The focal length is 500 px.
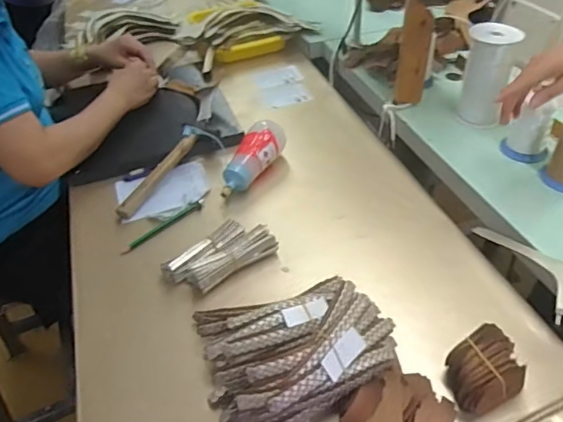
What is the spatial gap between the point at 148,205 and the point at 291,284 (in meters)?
0.248

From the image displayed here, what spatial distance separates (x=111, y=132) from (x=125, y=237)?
0.209 metres

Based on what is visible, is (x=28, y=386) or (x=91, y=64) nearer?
(x=91, y=64)

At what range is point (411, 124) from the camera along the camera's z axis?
81.0 centimetres

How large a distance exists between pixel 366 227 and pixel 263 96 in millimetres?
372

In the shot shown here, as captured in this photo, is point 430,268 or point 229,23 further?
point 229,23

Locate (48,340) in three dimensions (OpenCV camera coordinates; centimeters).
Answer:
(-58.6, 32.1, 127.6)

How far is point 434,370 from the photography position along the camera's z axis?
0.552 m

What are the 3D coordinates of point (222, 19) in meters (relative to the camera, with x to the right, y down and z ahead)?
(-0.123, -0.403, 1.017)

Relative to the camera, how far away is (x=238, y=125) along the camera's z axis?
854 millimetres

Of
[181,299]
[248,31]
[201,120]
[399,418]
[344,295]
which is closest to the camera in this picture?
[399,418]

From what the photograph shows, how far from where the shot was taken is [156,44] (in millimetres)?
1020

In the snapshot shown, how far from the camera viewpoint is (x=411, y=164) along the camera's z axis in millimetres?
850

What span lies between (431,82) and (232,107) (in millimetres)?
369

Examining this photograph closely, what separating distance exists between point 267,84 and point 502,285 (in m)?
0.570

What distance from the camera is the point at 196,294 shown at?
24.69 inches

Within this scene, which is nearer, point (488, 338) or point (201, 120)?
point (488, 338)

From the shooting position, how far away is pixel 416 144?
806 mm

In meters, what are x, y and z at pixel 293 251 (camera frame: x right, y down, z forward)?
(0.016, 0.052, 0.667)

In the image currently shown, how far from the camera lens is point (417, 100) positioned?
827 millimetres

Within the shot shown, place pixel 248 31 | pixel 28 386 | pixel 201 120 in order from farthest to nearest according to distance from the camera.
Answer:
1. pixel 28 386
2. pixel 248 31
3. pixel 201 120

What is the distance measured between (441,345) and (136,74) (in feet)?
2.107

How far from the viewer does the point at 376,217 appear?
70.4cm
